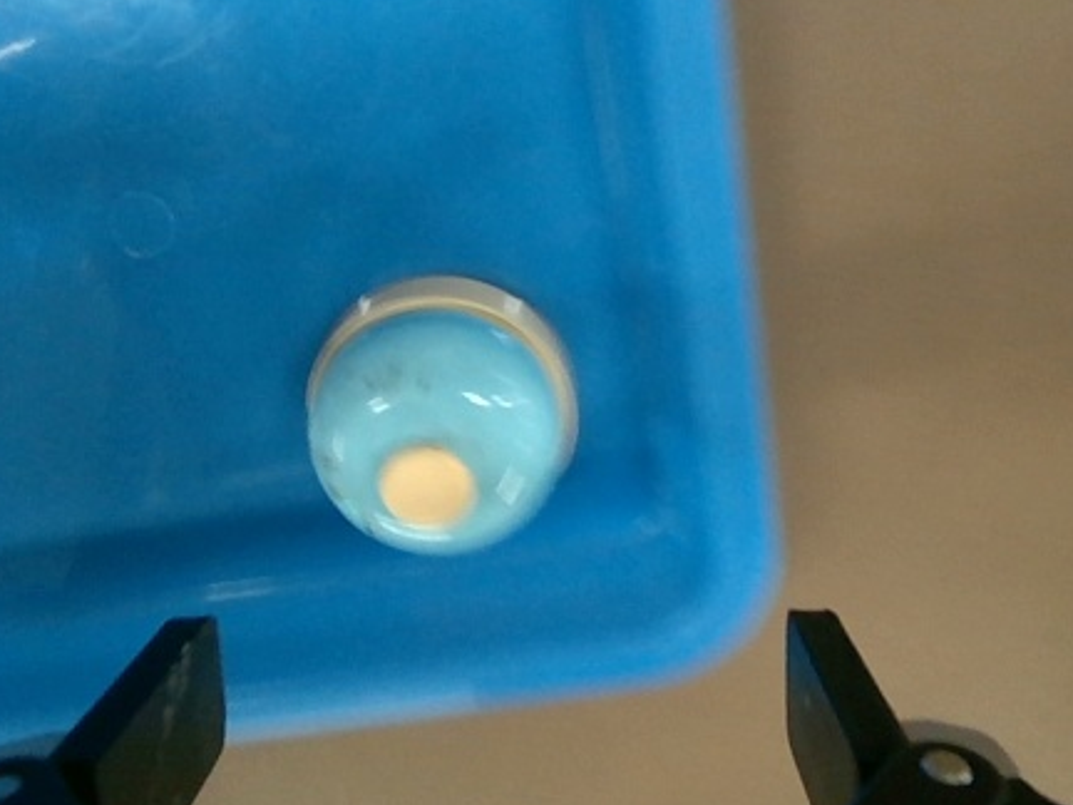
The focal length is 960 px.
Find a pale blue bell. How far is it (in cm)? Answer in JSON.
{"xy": [440, 418], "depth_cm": 21.2}
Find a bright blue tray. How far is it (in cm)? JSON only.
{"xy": [68, 130], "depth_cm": 22.5}
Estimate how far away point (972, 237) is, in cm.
23.8
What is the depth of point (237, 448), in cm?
25.6
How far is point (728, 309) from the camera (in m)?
0.208
